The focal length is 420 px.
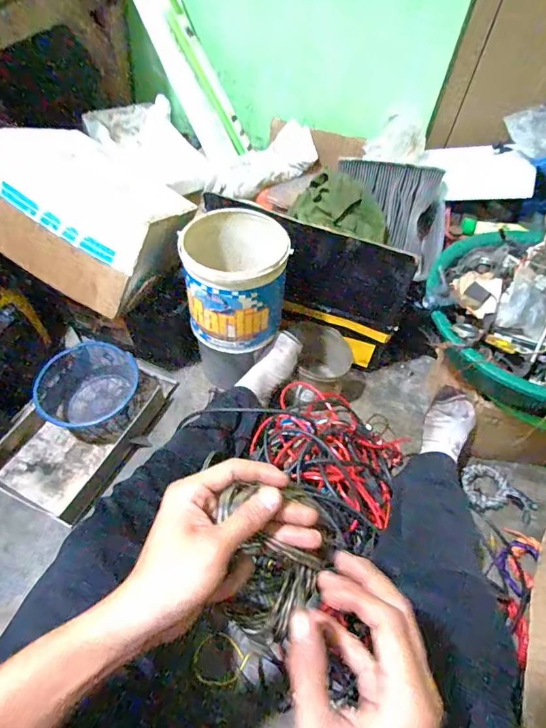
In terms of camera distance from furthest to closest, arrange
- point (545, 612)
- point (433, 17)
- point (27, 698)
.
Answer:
point (433, 17) → point (545, 612) → point (27, 698)

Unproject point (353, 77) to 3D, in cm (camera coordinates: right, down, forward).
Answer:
(17.0, -61.0, 88.9)

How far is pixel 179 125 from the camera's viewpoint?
98.4cm

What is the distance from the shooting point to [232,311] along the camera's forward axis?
69.5 centimetres

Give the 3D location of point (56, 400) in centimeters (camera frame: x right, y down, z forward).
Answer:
(-44.0, 7.5, 84.9)

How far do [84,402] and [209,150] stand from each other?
0.63m

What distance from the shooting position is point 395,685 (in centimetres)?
22.4

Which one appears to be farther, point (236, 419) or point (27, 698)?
point (236, 419)

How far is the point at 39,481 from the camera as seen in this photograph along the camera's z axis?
787 mm

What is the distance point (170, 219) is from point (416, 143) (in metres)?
0.51

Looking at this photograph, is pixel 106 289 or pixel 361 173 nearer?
pixel 106 289

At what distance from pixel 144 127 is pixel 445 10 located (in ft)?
2.15

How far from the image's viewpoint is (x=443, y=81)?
84.1 centimetres

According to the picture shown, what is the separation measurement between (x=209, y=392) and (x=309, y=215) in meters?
0.43

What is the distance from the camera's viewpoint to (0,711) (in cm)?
25.3

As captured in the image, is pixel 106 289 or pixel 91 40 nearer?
pixel 106 289

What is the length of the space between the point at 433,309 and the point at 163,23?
0.75 m

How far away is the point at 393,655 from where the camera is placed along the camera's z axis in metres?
0.23

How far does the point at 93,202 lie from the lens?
2.213 ft

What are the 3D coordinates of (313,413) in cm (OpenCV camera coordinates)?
(7.7, 9.6, 79.9)

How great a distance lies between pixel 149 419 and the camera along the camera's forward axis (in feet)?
2.76

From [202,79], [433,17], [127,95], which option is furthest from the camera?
[127,95]

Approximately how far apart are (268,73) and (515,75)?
505 mm
